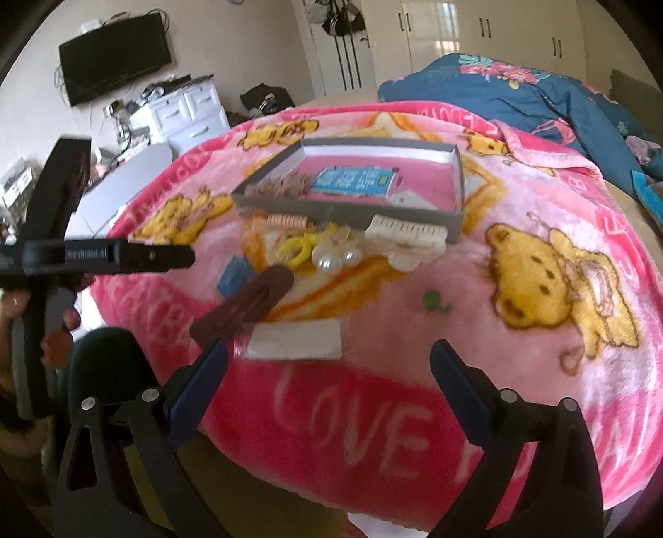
### What's the depth to pixel (340, 90), in m? Number only.
2.79

### How much distance separates the camera from pixel (356, 306), in m? Number only.
0.21

### How far away does pixel (277, 234) sit from the point where this was shot, in m? Number only.
0.30

### What distance is pixel (487, 181) from the camera at, in m? Number only.
0.32

### the depth at pixel (301, 66), in m? Number only.
2.46

### Depth of pixel (260, 72) from the viewer, in m? Number only.
1.91

